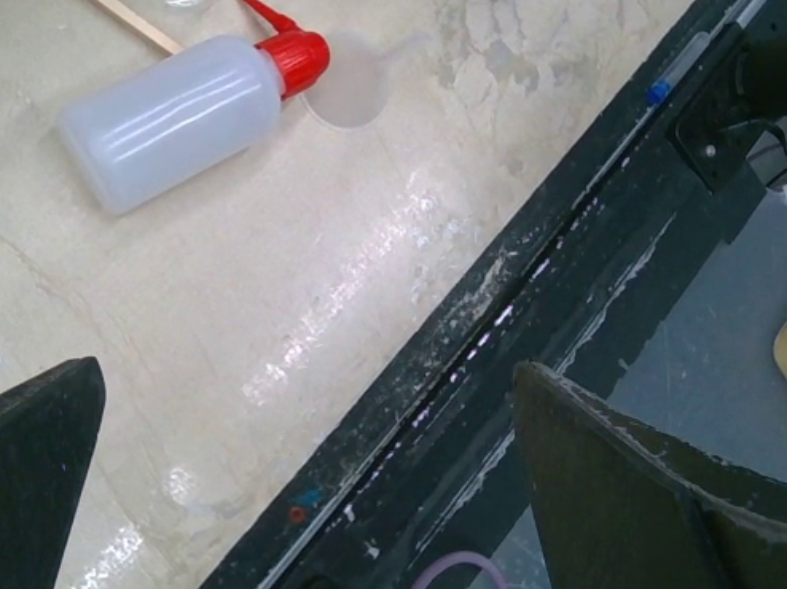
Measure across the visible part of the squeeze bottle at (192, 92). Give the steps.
Actual span ≈ 5.9 cm
Edges: (168, 57), (235, 154)
Span in the image = √((235 − 168)² + (154 − 57)²) = 118 px
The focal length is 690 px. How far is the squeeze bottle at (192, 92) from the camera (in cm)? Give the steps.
Distance = focal length × actual span / span in the image = 690 × 5.9 / 118 = 34.5 cm
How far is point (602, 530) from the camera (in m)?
0.097
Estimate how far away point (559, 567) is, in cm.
11.5
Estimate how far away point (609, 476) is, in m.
0.095
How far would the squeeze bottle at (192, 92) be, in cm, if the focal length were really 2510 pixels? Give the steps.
Distance = focal length × actual span / span in the image = 2510 × 5.9 / 118 = 125.5 cm
